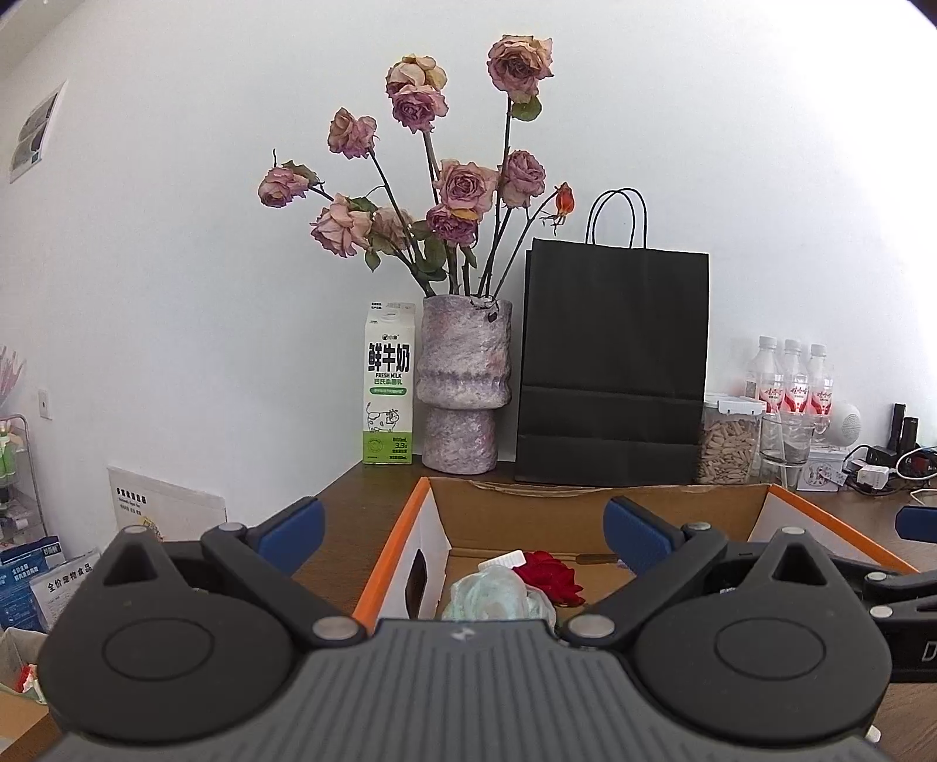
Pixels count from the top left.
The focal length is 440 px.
If only the left half of the picture were blacked out, would the black paper bag seen at 616,323 be mostly blacked out too?
(A) yes
(B) no
Answer: B
If the camera pans steadily, which direction, right or left, makes the black paper bag seen at 616,323 drop out of view soonest?
(A) left
(B) right
Answer: A
